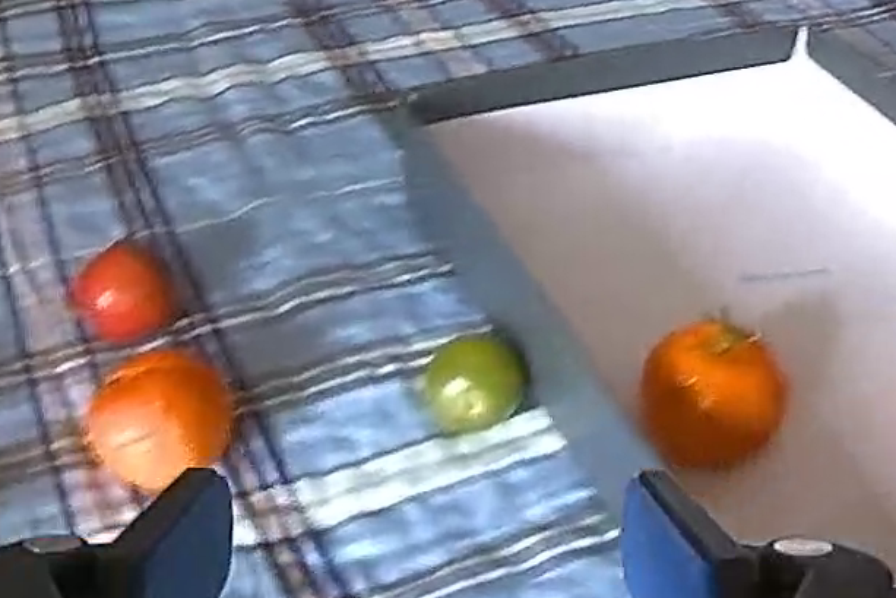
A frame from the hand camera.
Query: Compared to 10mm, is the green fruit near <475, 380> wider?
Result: yes
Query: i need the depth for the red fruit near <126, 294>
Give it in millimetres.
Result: 317mm
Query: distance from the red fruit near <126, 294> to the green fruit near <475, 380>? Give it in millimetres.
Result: 107mm
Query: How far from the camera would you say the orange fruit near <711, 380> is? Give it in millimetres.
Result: 276mm
